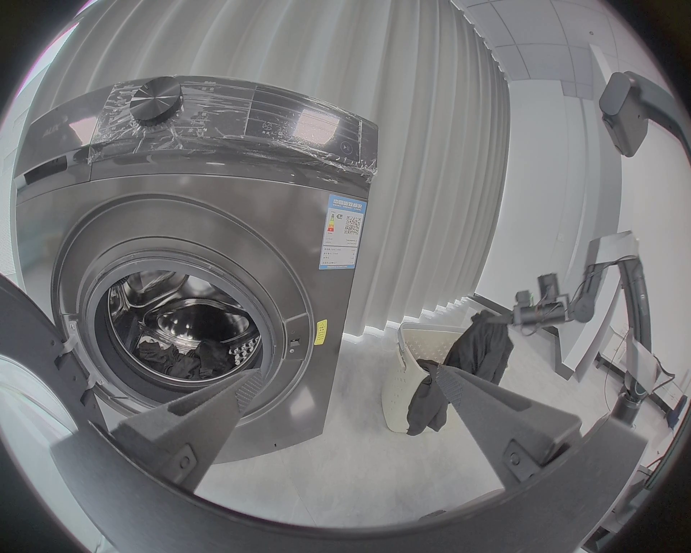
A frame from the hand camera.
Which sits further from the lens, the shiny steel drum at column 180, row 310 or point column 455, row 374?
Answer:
The shiny steel drum at column 180, row 310
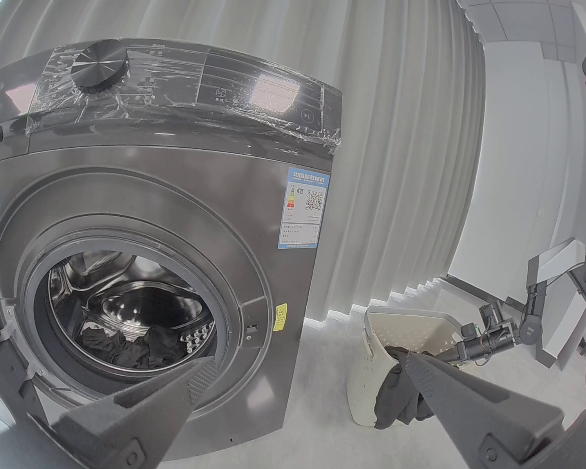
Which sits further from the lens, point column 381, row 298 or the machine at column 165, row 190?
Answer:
Point column 381, row 298
